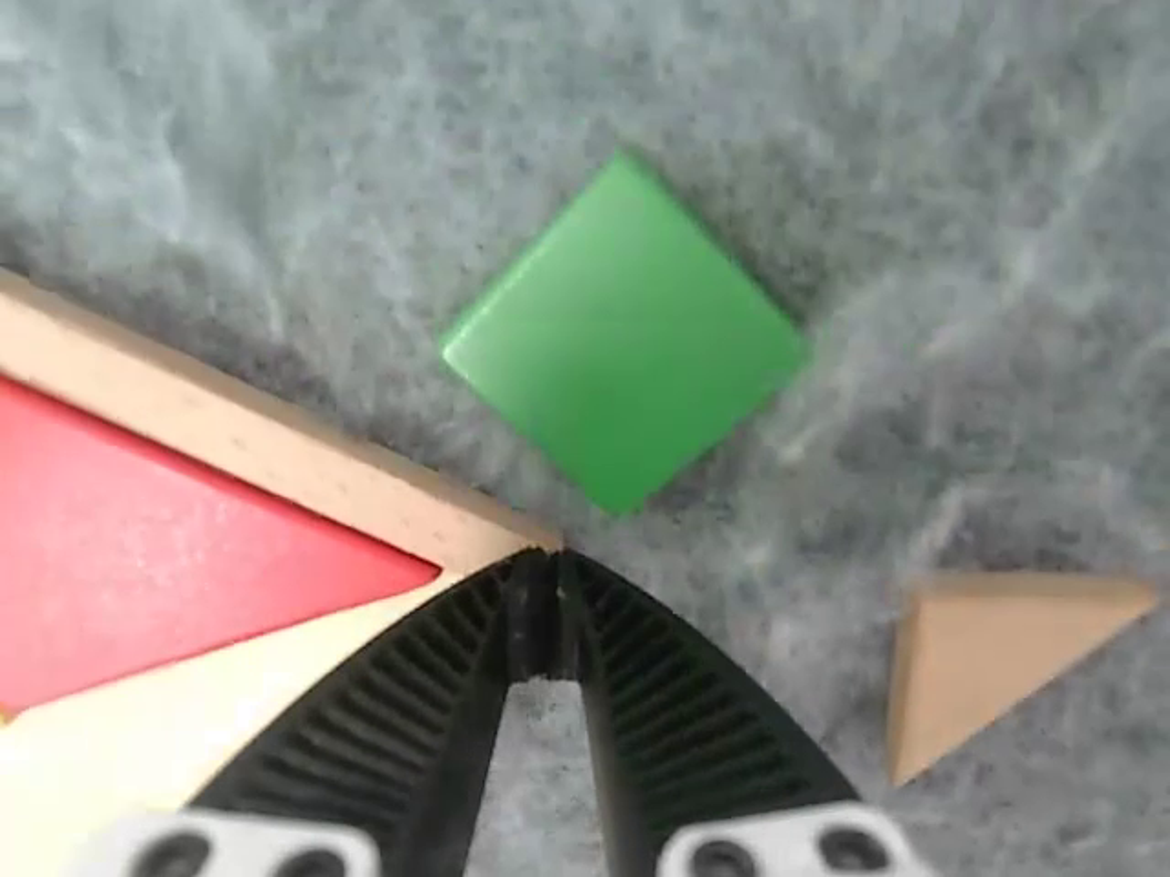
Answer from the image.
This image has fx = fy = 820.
<question>What width must the gripper clear to close on the green square at pixel <627, 357>? Give it in cm.</question>
<answer>3.5 cm.</answer>
<question>Distance, the tray at pixel <236, 430> to the green square at pixel <627, 357>? Give it in cm.</question>
<answer>5.4 cm.</answer>
<question>How far back from the lens is the tray at pixel <236, 430>? Give it in cm.</question>
<answer>11.3 cm.</answer>
